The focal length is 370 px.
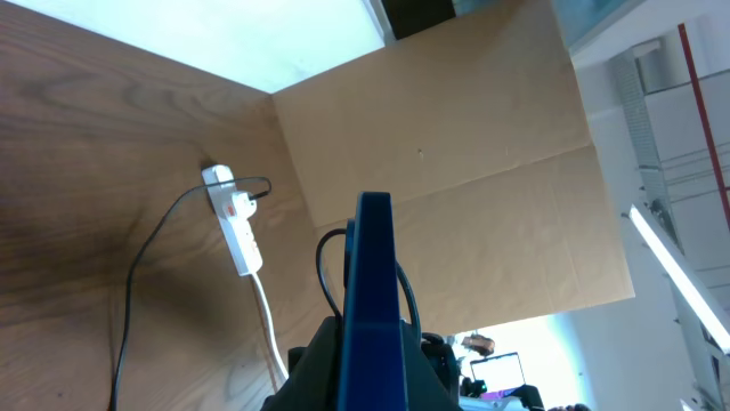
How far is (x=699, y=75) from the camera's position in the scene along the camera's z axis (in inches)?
92.67

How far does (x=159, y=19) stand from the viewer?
1.797ft

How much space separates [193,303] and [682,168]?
3.36 meters

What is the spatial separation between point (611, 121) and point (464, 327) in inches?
114.83

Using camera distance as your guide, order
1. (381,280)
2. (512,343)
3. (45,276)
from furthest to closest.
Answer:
1. (512,343)
2. (45,276)
3. (381,280)

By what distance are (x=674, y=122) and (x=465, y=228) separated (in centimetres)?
262.7

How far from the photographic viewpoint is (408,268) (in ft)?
3.49

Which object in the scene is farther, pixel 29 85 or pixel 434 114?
pixel 434 114

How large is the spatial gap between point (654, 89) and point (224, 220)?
3290 millimetres

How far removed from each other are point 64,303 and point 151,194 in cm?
19.6

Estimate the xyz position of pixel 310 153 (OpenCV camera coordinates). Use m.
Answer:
(-0.164, -0.150, 1.067)

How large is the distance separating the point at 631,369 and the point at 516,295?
3.33m

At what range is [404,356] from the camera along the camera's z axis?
7.0 cm

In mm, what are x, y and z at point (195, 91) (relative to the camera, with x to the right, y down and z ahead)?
(-339, -223, 725)

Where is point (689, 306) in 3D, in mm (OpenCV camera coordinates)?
(2679, 840, 3056)

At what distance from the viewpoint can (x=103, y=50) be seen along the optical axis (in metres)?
0.53

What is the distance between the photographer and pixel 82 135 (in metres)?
0.46

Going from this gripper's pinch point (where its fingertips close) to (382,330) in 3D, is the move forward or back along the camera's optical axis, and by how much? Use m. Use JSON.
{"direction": "back", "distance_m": 0.021}

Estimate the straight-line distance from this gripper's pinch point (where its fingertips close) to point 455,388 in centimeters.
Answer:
23.8

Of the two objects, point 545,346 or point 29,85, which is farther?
point 545,346

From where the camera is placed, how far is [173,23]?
569 mm

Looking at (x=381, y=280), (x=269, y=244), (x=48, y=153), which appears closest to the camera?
(x=381, y=280)

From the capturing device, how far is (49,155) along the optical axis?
410 millimetres

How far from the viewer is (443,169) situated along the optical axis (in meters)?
0.99

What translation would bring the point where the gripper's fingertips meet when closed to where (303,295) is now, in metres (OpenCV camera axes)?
(-0.156, 0.186, 0.815)

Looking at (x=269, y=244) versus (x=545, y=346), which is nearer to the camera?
(x=269, y=244)

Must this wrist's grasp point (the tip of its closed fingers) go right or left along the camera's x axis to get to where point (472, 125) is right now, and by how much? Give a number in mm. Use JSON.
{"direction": "right", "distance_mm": 269}
